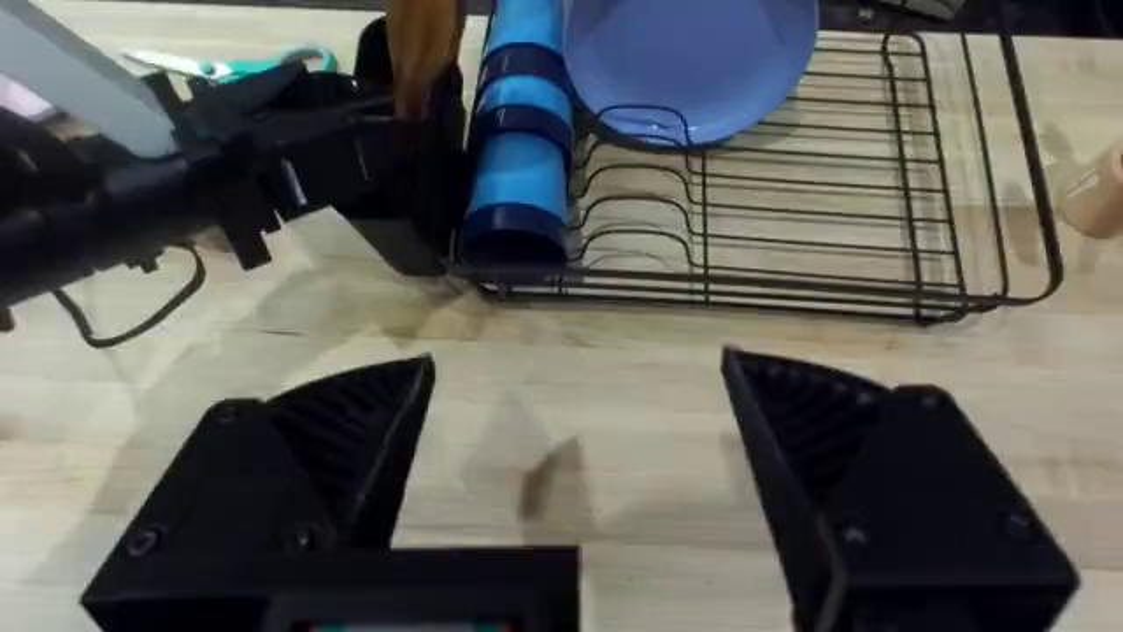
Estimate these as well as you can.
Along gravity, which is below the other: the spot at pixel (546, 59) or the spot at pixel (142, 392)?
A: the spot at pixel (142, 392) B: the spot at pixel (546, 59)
A
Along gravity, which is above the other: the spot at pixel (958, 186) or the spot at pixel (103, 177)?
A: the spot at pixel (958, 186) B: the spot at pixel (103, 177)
B
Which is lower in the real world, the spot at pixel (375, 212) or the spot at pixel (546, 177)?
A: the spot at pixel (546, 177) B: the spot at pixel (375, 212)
A
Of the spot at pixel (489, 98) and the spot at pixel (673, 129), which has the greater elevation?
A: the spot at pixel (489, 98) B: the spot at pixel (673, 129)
A
